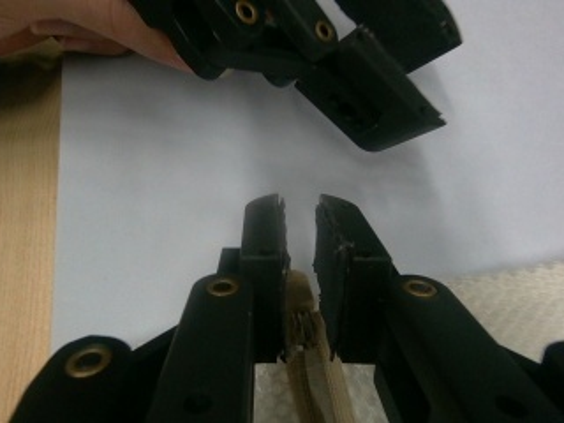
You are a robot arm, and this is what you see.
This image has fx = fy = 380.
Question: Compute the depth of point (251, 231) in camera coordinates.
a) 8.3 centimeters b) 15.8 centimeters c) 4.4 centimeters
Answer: a

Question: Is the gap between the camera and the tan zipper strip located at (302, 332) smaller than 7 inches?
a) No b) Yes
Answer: b

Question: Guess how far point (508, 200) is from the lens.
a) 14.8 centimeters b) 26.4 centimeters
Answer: a

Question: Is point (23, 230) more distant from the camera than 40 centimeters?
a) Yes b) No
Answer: b

